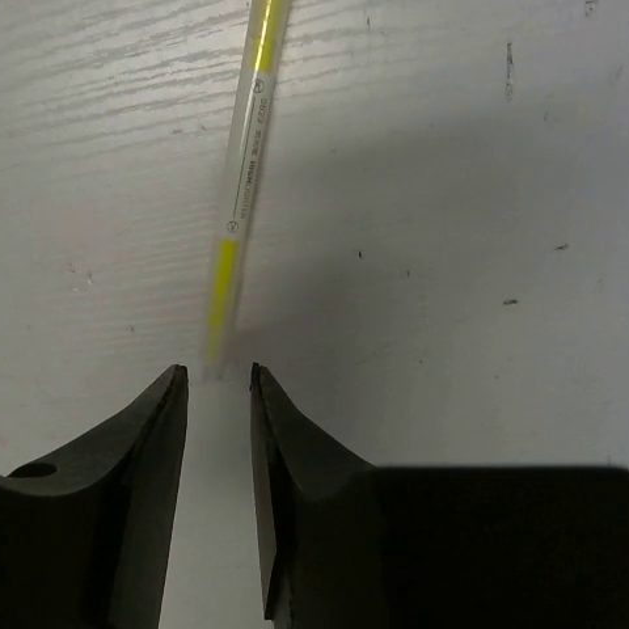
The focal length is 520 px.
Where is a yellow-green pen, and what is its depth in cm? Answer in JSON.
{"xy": [247, 171], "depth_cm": 15.7}
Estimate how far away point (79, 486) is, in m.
0.064
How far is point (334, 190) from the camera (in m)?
0.157
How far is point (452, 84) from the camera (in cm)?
14.4
